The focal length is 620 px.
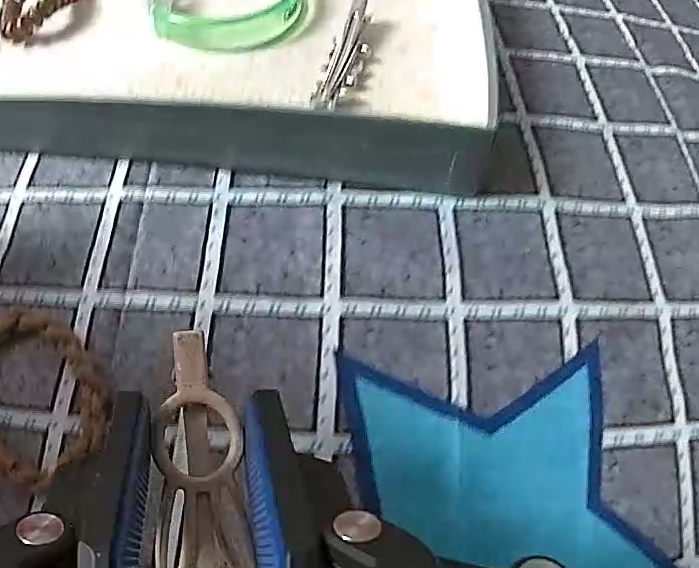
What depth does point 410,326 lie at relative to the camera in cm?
18.9

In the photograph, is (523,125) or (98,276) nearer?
(98,276)

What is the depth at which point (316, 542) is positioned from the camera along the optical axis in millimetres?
75

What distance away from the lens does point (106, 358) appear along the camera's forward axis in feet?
0.575

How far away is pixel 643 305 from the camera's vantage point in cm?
19.9

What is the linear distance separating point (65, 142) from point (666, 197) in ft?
0.772

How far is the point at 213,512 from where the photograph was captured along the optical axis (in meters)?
0.116

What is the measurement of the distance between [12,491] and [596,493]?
0.560 ft

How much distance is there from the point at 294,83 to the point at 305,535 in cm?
19.6

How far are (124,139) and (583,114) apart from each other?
0.187m

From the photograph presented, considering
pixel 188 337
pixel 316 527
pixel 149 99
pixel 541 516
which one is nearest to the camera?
pixel 316 527

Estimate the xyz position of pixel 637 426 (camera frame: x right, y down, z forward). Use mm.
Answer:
(94, 44, 178)

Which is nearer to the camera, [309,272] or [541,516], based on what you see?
[541,516]

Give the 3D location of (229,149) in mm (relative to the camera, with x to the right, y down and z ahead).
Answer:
(-40, -46, 203)

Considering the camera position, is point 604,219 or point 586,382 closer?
point 586,382

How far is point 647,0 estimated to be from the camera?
0.302 meters

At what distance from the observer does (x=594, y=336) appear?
0.192 meters

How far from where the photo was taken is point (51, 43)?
0.244 meters

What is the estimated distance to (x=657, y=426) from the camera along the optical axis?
0.583 ft

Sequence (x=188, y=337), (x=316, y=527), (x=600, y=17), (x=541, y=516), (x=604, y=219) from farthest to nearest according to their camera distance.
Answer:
(x=600, y=17) > (x=604, y=219) > (x=541, y=516) > (x=188, y=337) > (x=316, y=527)

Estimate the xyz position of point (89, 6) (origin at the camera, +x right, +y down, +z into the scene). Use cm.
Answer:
(-12.1, -13.7, 25.9)

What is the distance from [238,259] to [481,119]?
3.77 inches

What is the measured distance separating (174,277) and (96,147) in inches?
2.44
